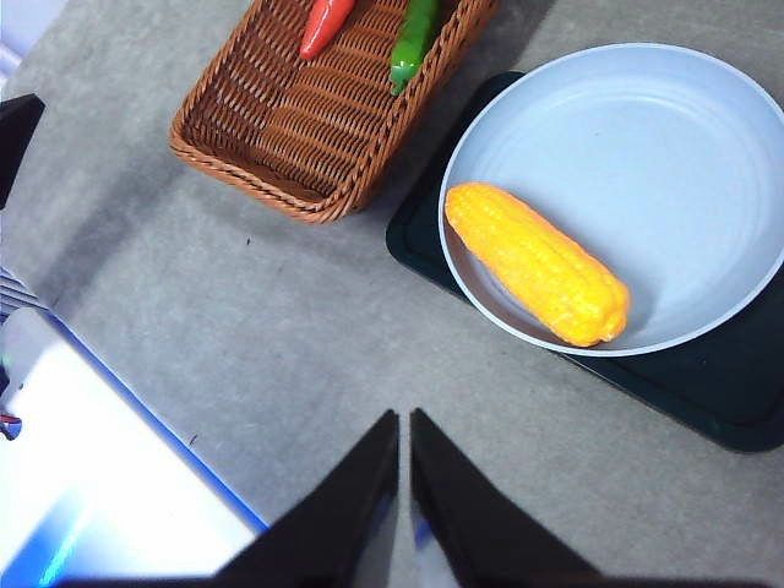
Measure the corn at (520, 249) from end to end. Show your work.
Physical span ~ 13.3 cm
Opposite edges: (450, 189), (619, 333)
Span in pixels = sqrt((619 - 450)**2 + (333 - 189)**2) = 222 px
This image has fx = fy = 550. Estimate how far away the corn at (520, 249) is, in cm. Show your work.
Depth = focal length * physical span / span in pixels = 550 * 13.3 / 222 = 33.0 cm
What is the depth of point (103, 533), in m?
0.405
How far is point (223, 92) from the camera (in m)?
0.461
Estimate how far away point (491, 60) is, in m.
0.420
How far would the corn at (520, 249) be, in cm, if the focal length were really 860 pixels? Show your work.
Depth = focal length * physical span / span in pixels = 860 * 13.3 / 222 = 51.5 cm
